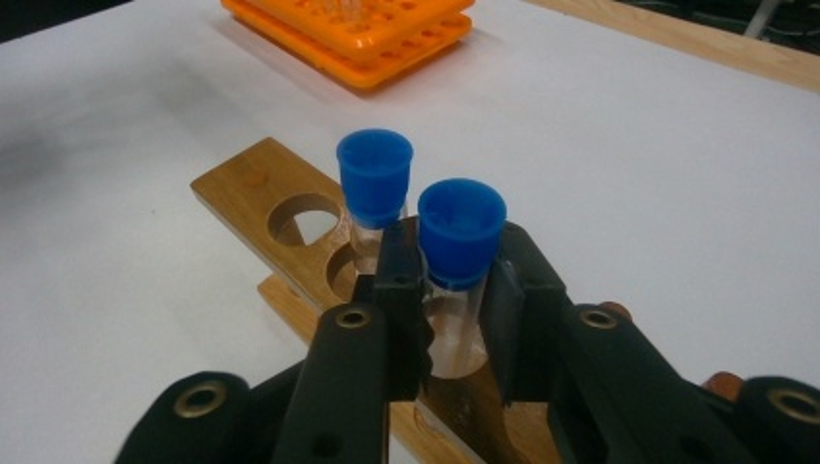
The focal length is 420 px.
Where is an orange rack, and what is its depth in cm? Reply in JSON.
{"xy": [362, 41], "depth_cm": 28.5}
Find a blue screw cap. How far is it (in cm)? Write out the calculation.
Position in the image: (374, 151)
Opposite edges: (364, 227), (378, 130)
Apparent size = √((378 − 364)² + (227 − 130)²) = 98 px
Actual size ≈ 2.0 cm
Distance = focal length × actual size ÷ apparent size = 420 × 2.0 ÷ 98 = 8.6 cm
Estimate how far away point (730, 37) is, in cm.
37.7
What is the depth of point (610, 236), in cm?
22.6
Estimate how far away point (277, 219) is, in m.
0.138
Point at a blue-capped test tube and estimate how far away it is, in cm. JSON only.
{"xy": [463, 207], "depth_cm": 7.9}
